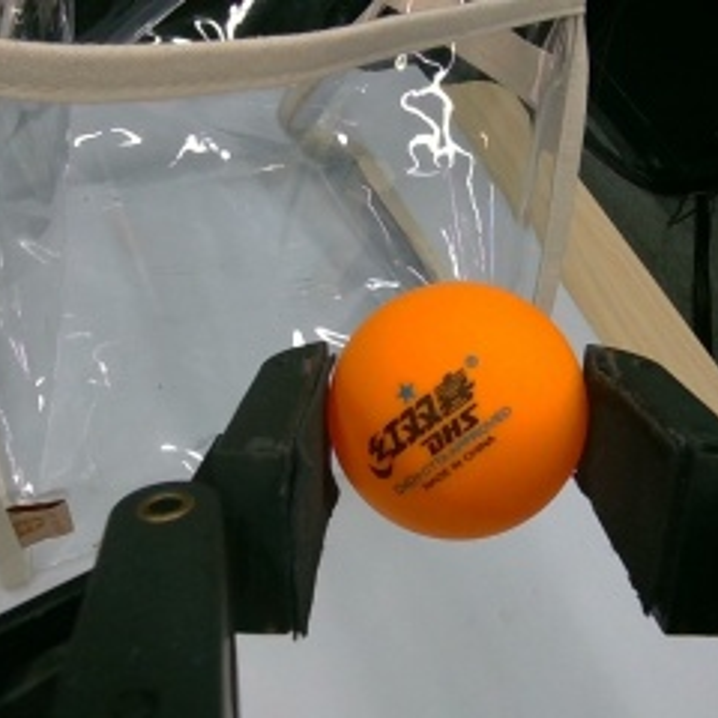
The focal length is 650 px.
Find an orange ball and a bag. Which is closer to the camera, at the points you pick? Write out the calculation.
Orange ball: at (459, 405), depth ~ 8.3 cm
Bag: at (133, 213), depth ~ 36.1 cm
Comparison: 8.3 < 36.1
Closer: orange ball
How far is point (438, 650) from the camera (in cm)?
28.4
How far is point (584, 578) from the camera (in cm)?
31.8
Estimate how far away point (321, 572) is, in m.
0.288
